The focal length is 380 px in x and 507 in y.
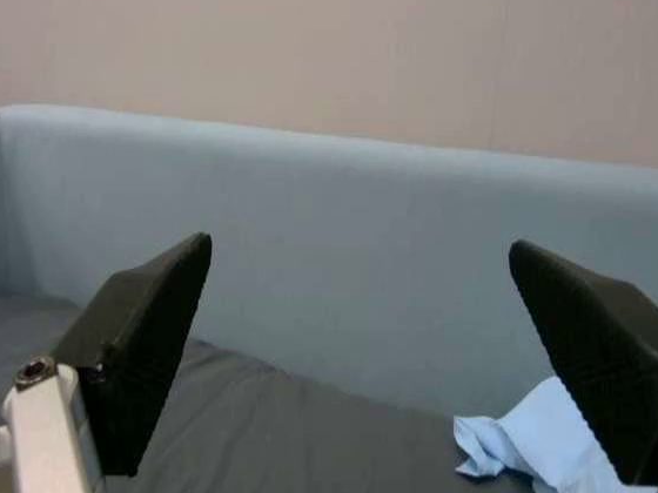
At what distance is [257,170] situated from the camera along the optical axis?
0.466 meters

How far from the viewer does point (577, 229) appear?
0.367 meters

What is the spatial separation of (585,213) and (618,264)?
0.153 ft

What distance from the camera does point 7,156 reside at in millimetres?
582

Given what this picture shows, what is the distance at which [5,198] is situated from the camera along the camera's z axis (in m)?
0.595

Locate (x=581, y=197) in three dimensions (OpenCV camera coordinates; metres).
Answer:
(0.241, -0.035, 0.365)

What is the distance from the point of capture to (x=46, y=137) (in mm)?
556

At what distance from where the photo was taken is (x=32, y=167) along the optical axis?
56.7 centimetres

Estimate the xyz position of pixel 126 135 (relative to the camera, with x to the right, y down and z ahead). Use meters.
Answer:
(-0.274, -0.112, 0.513)

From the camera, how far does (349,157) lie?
435 millimetres

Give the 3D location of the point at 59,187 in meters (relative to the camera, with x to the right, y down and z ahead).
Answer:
(-0.397, -0.065, 0.555)

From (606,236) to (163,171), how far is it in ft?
1.654

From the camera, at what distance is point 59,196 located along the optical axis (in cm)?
55.8

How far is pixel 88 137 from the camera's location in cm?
53.2
